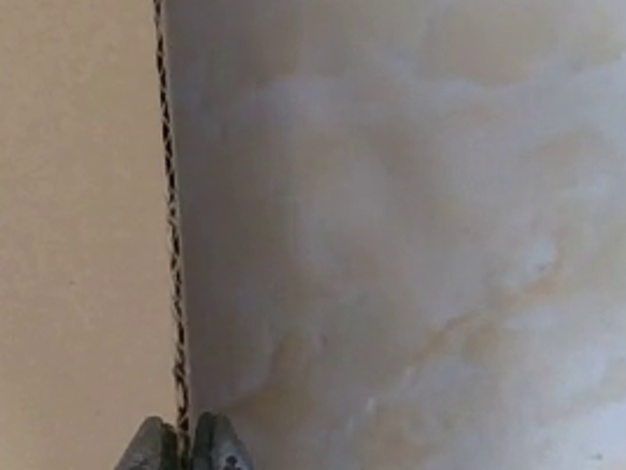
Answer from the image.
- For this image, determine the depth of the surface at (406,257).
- 18.6 centimetres
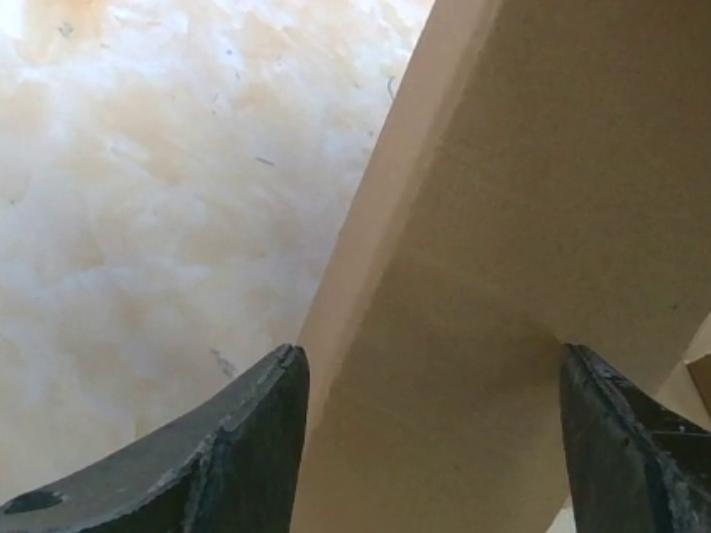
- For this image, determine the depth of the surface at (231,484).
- 9.5 centimetres
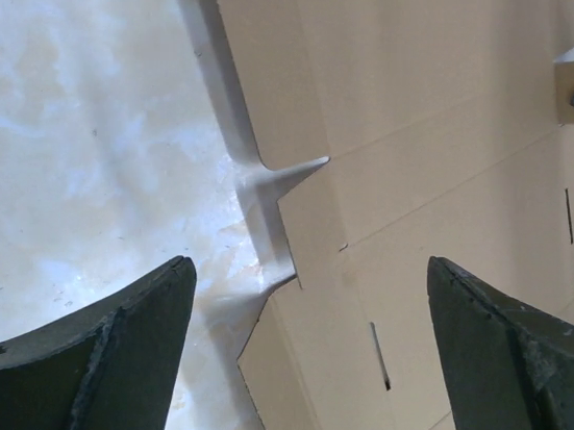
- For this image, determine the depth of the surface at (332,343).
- 30.1 centimetres
